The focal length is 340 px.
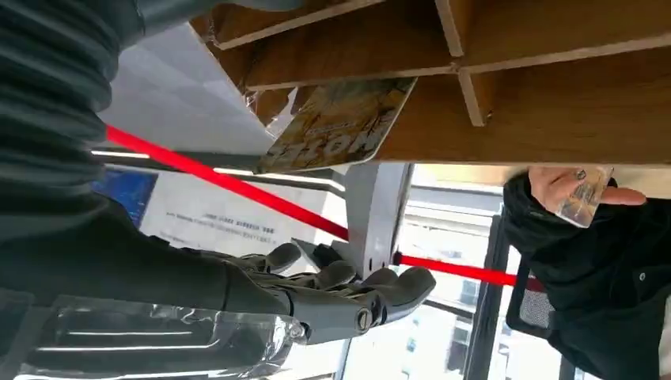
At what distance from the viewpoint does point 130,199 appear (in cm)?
538.5

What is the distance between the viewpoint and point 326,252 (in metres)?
1.34
